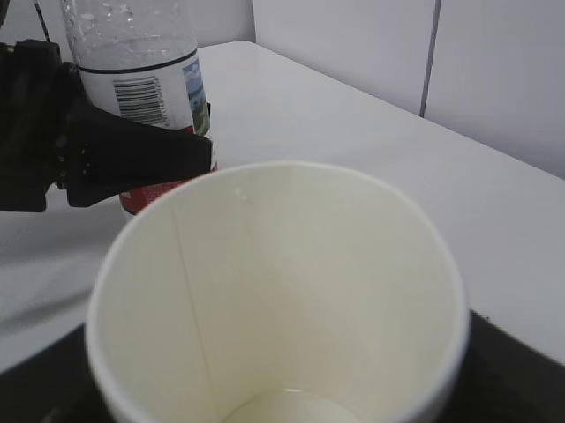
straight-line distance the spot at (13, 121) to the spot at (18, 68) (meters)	0.026
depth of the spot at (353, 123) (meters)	0.452
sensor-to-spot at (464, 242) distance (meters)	0.280
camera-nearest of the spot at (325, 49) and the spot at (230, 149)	spot at (230, 149)
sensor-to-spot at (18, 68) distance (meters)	0.207
